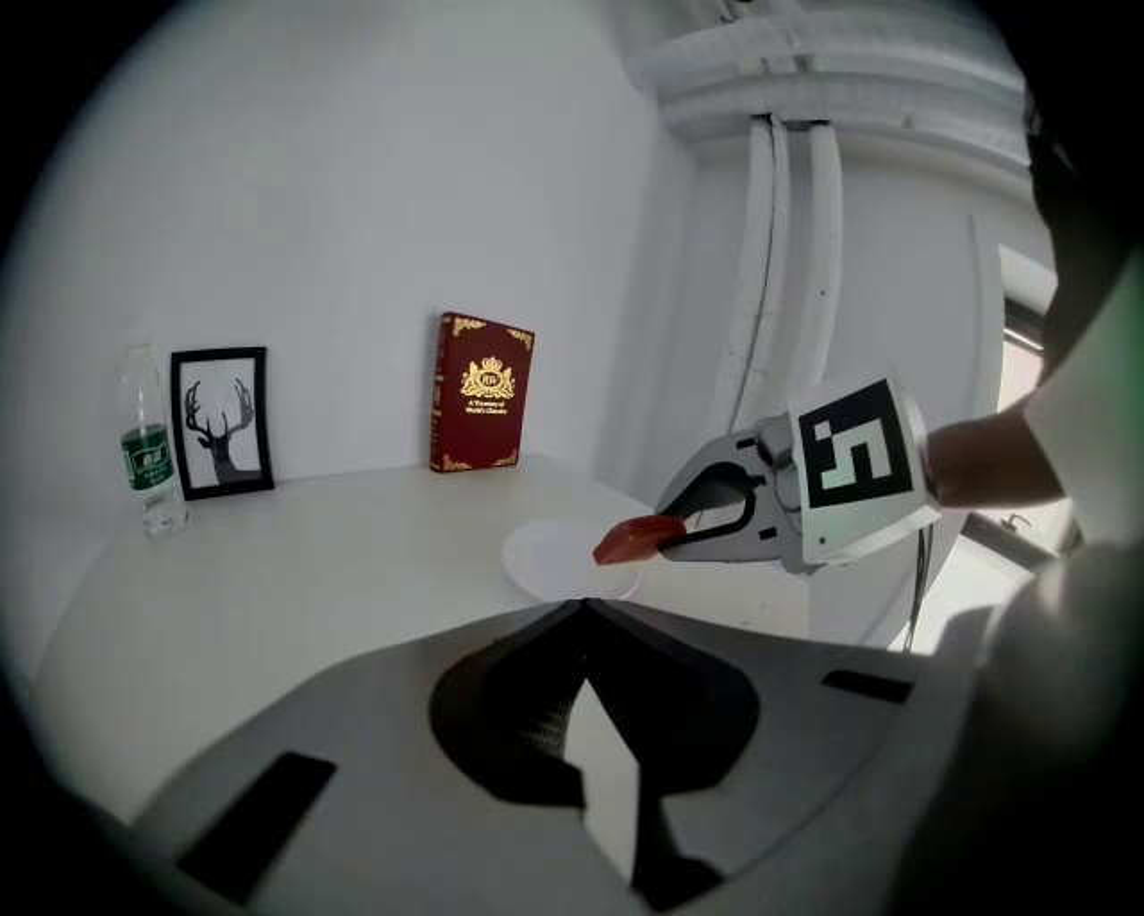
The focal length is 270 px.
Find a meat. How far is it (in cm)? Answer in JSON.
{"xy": [640, 537], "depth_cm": 19.3}
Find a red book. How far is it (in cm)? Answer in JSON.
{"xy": [481, 392], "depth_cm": 46.2}
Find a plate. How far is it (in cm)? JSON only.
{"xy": [549, 559], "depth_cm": 28.8}
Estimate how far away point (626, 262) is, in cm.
65.3
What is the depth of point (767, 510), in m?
0.151
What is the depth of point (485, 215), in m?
0.378
